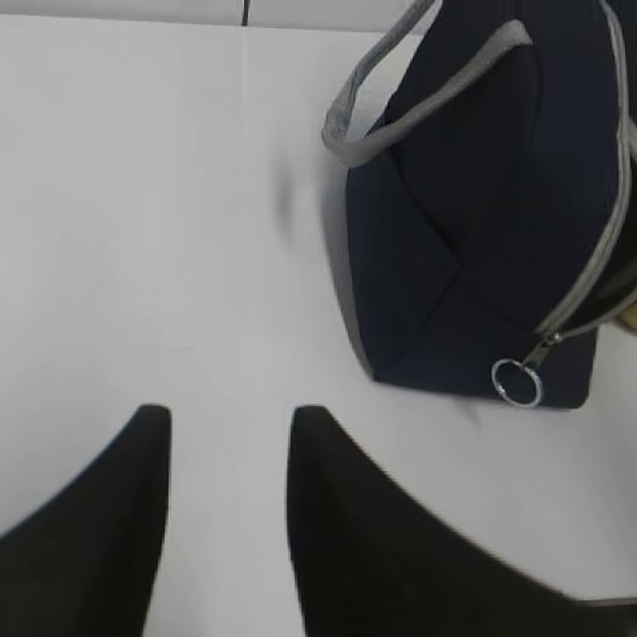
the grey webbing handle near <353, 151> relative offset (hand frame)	right by 7.3 cm, up by 1.6 cm, forward by 29.7 cm
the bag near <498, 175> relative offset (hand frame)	right by 12.8 cm, up by 1.7 cm, forward by 21.7 cm
